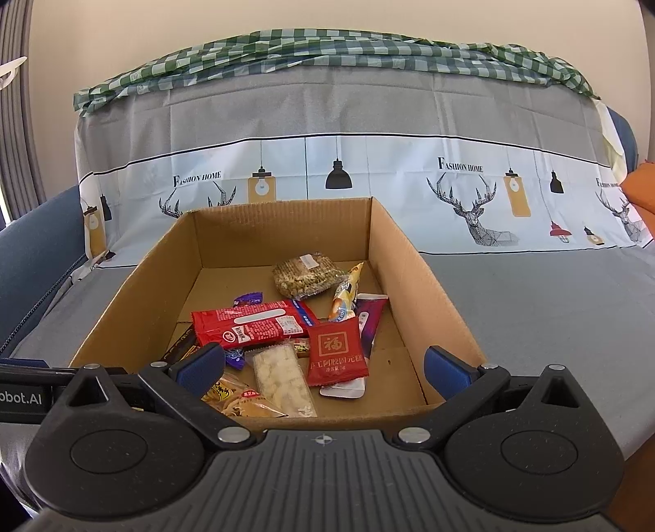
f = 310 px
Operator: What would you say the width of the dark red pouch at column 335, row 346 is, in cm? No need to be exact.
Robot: 5 centimeters.
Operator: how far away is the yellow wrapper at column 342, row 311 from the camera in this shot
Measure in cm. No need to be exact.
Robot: 34 centimeters.
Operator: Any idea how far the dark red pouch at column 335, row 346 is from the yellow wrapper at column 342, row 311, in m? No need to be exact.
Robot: 0.06 meters.
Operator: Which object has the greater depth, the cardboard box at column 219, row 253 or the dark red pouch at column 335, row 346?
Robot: The cardboard box.
